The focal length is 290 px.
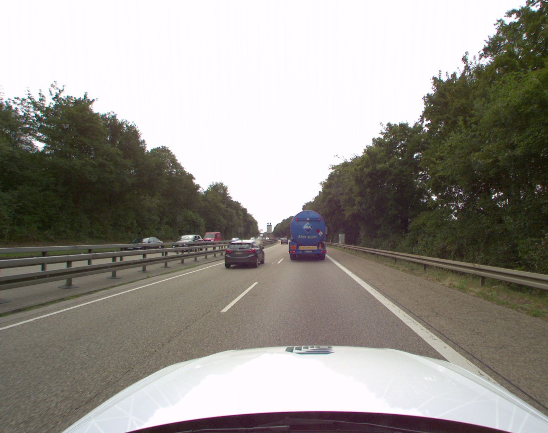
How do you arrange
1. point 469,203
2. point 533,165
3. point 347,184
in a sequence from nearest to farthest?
point 533,165 → point 469,203 → point 347,184

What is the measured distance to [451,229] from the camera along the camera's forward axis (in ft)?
52.0

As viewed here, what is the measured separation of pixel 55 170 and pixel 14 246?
28863 mm

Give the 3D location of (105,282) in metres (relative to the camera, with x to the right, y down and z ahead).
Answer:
(-5.60, 2.24, 10.25)

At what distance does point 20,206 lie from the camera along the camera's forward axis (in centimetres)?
2734

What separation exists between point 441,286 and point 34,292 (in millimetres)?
11413

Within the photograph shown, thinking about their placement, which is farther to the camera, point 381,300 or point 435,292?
point 435,292

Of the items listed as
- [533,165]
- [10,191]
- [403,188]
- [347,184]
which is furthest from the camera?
[347,184]

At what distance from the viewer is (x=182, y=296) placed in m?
7.74

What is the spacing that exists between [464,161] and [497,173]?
52.5 inches

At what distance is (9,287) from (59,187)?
29.0m

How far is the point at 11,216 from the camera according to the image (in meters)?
25.9

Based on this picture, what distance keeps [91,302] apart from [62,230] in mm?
28353

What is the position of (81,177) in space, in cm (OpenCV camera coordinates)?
(-1991, -387, 3303)

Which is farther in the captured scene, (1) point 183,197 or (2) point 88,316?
(1) point 183,197

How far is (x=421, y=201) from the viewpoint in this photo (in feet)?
86.0

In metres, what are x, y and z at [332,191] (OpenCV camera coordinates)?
(9.76, -3.94, 46.48)

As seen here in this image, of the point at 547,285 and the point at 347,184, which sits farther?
the point at 347,184

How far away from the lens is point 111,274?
473 inches

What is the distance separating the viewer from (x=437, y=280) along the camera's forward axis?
357 inches

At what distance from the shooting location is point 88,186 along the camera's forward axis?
36.2 m

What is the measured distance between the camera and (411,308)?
18.6ft

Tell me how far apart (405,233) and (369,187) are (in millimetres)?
5345
